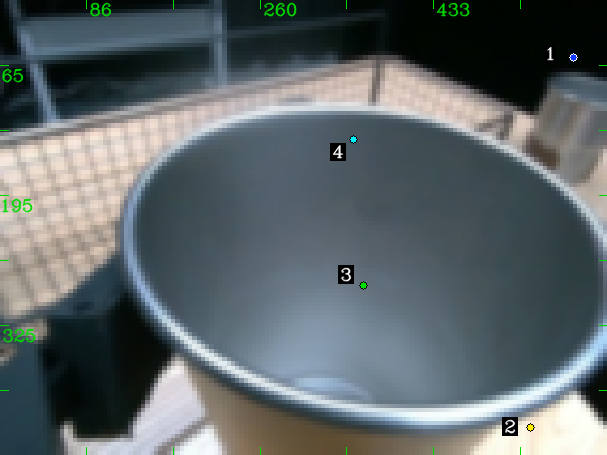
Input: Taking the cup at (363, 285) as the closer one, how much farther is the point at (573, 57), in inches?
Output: 33.2
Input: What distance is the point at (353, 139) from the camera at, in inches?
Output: 3.8
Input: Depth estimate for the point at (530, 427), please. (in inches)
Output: 8.4
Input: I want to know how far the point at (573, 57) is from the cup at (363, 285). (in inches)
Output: 44.5
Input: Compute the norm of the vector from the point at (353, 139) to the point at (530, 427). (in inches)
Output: 7.9
